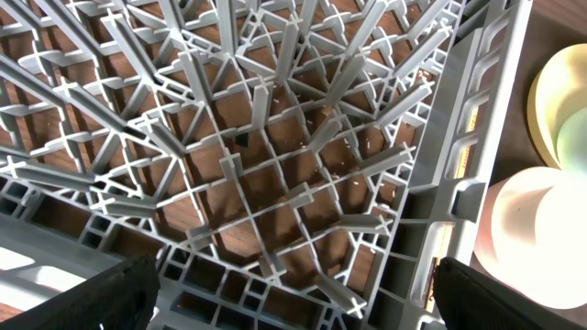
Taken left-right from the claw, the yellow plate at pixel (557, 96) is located 29.2 centimeters to the right.
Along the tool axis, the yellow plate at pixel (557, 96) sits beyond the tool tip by 25.9 centimeters.
